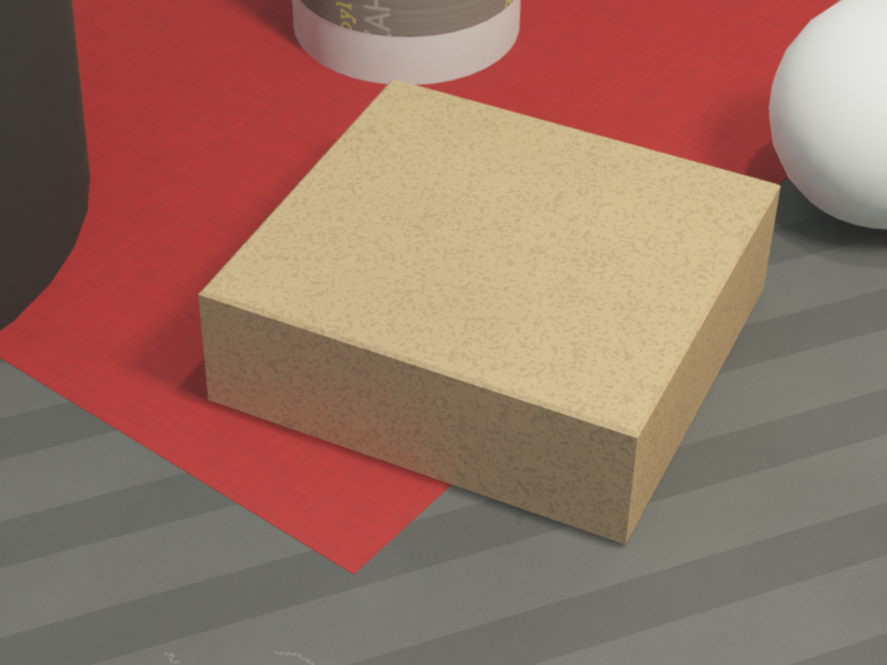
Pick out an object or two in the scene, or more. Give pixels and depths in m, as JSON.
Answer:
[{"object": "box", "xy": [494, 303], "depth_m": 0.382}]

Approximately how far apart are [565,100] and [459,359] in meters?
0.146

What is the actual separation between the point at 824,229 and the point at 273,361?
0.149 metres

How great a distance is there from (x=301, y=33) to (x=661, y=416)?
19.1cm

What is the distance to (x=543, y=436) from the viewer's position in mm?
365

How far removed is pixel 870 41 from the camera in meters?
0.419

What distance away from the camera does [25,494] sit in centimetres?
38.3

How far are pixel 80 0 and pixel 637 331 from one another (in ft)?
0.756

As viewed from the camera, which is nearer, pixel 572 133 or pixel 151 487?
pixel 151 487

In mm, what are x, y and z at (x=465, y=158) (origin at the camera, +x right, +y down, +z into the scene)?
(5, -39, 420)

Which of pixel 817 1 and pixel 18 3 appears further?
pixel 817 1

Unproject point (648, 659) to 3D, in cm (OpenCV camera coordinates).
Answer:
(3.9, 6.2, 35.3)

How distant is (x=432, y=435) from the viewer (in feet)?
1.243

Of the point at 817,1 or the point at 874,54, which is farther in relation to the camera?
the point at 817,1

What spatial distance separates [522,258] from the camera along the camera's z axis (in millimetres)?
393

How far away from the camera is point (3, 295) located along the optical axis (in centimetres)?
41.7

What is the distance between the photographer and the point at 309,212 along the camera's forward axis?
15.92 inches

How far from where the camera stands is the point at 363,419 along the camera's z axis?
385 mm
